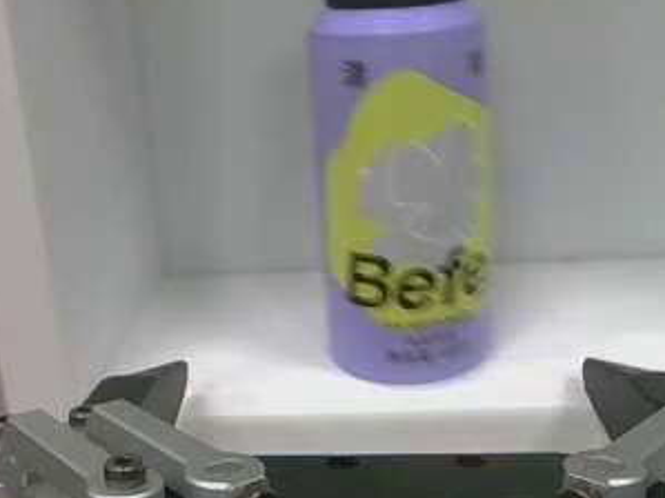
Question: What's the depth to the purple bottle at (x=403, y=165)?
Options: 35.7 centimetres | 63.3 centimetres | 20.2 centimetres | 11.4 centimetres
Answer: 20.2 centimetres

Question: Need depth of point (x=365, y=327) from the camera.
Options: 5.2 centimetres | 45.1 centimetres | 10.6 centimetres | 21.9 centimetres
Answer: 21.9 centimetres

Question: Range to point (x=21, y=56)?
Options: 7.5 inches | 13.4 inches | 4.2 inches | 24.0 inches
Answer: 7.5 inches

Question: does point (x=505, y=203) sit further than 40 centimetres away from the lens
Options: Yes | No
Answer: No

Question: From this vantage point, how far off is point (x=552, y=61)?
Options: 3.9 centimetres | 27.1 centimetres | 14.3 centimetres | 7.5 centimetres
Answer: 27.1 centimetres

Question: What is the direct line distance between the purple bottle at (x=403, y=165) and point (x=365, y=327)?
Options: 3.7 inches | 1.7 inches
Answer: 1.7 inches

